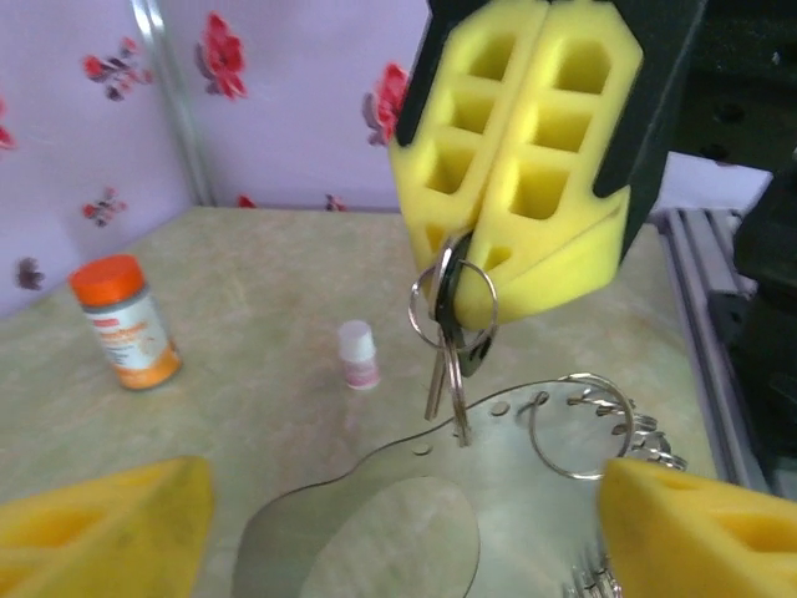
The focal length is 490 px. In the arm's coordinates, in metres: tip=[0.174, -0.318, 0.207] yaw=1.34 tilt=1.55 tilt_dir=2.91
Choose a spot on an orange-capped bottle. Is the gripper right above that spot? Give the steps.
Orange-capped bottle: pixel (112, 289)
Where the gripper would land: below the image
Error right in the image: about -0.237 m
Error up in the image: about 0.254 m
Image right, in the arm's axes = (cos(yaw), sin(yaw)) = (cos(1.34), sin(1.34)) = (0.229, 0.973)
Image up, in the arm's axes = (-sin(yaw), cos(yaw)) = (-0.973, 0.229)
Move = error right * image right + error up * image up = -0.237 * (0.229, 0.973) + 0.254 * (-0.973, 0.229) = (-0.301, -0.172) m
Goal = tip + move = (0.174, -0.318) + (-0.301, -0.172) = (-0.127, -0.490) m
Distance to move = sqrt((-0.301)^2 + (-0.172)^2) = 0.347 m
Lined up (within 0.02 m)? 0.347 >= 0.02, so no
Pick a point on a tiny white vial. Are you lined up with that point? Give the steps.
Tiny white vial: pixel (355, 339)
Where the gripper would land: below the image
Error right in the image: about -0.055 m
Error up in the image: about 0.242 m
Image right, in the arm's axes = (cos(yaw), sin(yaw)) = (cos(1.34), sin(1.34)) = (0.229, 0.973)
Image up, in the arm's axes = (-sin(yaw), cos(yaw)) = (-0.973, 0.229)
Move = error right * image right + error up * image up = -0.055 * (0.229, 0.973) + 0.242 * (-0.973, 0.229) = (-0.248, 0.002) m
Goal = tip + move = (0.174, -0.318) + (-0.248, 0.002) = (-0.074, -0.316) m
Distance to move = sqrt((-0.248)^2 + 0.002^2) = 0.248 m
Lined up (within 0.02 m)? 0.248 >= 0.02, so no
